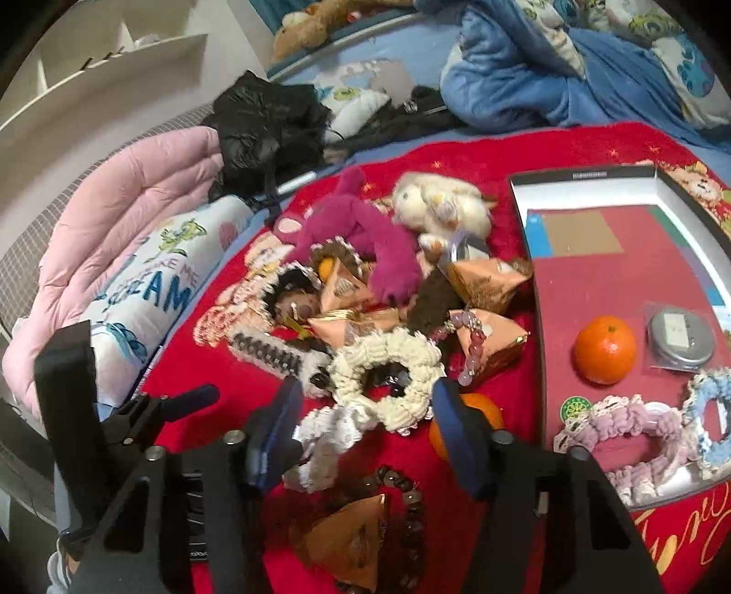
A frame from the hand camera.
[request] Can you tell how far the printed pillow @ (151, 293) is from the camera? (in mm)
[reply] 397 millimeters
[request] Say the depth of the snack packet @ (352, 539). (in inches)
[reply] 3.6 inches
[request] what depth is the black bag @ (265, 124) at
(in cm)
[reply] 74.5 centimeters
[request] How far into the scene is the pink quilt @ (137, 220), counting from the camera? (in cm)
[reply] 66.0 centimeters
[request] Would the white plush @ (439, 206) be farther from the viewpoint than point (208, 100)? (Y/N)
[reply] N
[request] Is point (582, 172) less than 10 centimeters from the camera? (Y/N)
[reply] N
